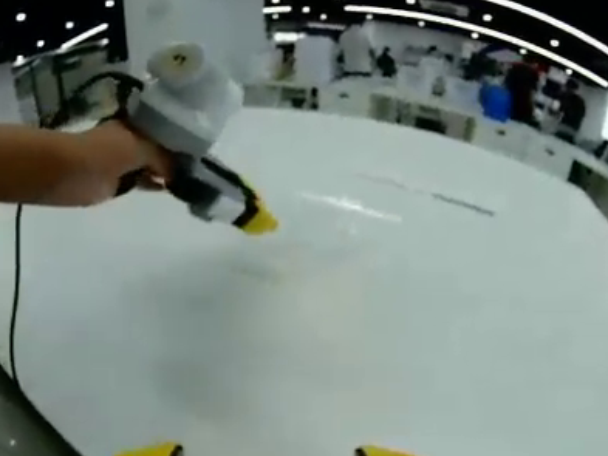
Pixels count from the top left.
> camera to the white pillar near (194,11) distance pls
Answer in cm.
218.6 cm from the camera.
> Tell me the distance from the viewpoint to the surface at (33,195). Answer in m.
0.153 m.
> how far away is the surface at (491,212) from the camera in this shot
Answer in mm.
Around 527 mm.
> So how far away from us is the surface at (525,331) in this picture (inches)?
Depth: 11.0 in.
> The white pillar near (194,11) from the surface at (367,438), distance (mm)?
Roughly 2959 mm.
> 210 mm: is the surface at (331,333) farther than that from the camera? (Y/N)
Y
